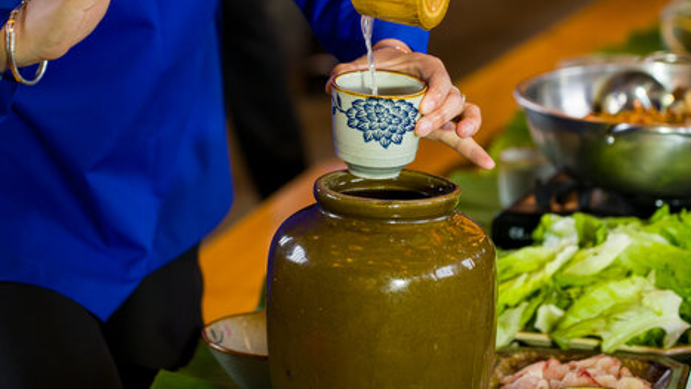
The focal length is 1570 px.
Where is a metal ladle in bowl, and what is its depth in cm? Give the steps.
Location: (631, 93)
Edge pixels: (594, 96), (672, 95)
Apparent span = √((672 − 594)² + (96 − 95)²) = 78 px
Physical span ≈ 9.5 cm
Depth = focal length × physical span ÷ apparent span = 1570 × 9.5 ÷ 78 = 191.2 cm
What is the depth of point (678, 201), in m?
1.716
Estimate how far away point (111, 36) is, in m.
1.542
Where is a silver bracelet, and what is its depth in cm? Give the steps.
Location: (14, 48)
Edge pixels: (12, 11), (28, 85)
Apparent span = √((28 − 12)² + (85 − 11)²) = 76 px
Physical span ≈ 6.5 cm
Depth = focal length × physical span ÷ apparent span = 1570 × 6.5 ÷ 76 = 134.3 cm
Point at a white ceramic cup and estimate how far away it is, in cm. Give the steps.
Location: (376, 122)
Edge pixels: (372, 178), (379, 70)
Apparent span = √((379 − 372)² + (178 − 70)²) = 108 px
Physical span ≈ 8.8 cm
Depth = focal length × physical span ÷ apparent span = 1570 × 8.8 ÷ 108 = 127.9 cm
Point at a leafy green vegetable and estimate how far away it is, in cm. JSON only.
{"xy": [634, 278], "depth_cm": 153.7}
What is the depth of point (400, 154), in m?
1.280
